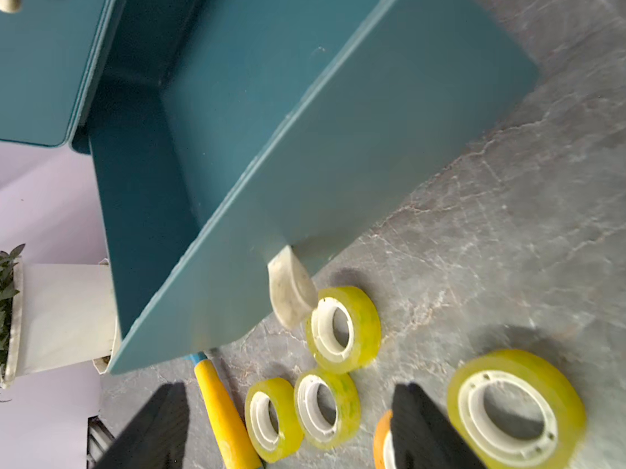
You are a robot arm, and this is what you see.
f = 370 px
Looking through the wrist camera, do I go up or down to face the yellow handle at column 243, row 464 head-on? Return JSON.
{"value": "down"}
In the left-right direction, how far is the yellow handle at column 243, row 464 from the fingers in mm? Return JSON. Positive means left.
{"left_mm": 32}
Work out how far the gripper fingertips are from the yellow-green tape roll at column 339, row 358. Answer in mm. Return JSON.
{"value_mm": 138}
Distance the end effector must still advance to come level with the yellow handle at column 243, row 464 in mm? Return JSON.
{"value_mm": 107}
